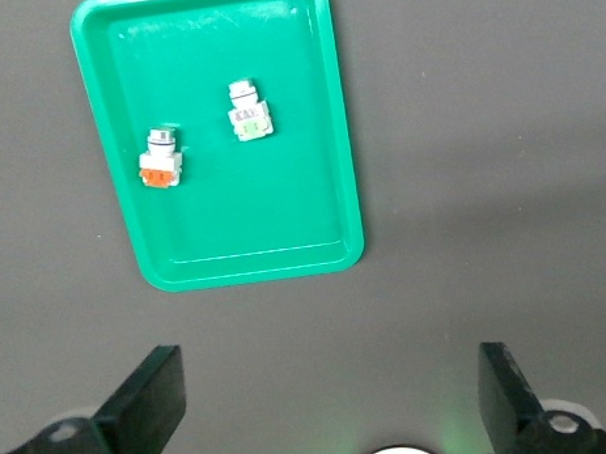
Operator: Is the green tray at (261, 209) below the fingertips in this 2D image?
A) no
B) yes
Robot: A) no
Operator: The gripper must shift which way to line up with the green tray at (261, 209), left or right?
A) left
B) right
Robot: A) left
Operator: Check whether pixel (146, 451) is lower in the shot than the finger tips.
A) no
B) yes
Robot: B) yes
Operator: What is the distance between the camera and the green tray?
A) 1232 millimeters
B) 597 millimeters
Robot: B) 597 millimeters
